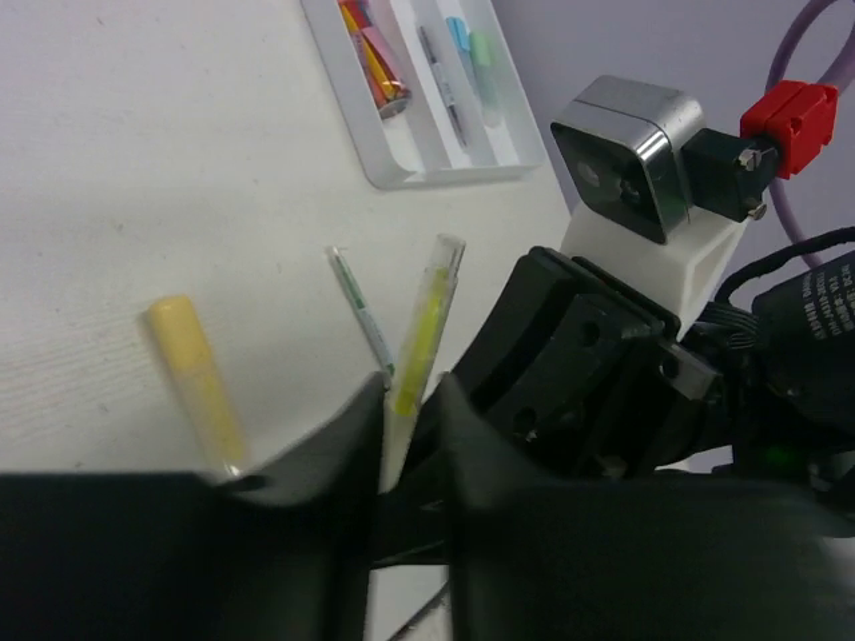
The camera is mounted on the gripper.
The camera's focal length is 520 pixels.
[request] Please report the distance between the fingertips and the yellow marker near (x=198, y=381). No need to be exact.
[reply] about 20 centimetres
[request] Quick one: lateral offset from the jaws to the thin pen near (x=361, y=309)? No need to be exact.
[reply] 5 centimetres to the left
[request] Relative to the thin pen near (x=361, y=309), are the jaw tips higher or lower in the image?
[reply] lower
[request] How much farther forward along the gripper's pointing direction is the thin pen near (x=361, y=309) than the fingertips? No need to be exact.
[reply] about 20 centimetres
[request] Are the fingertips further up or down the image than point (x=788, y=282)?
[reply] down
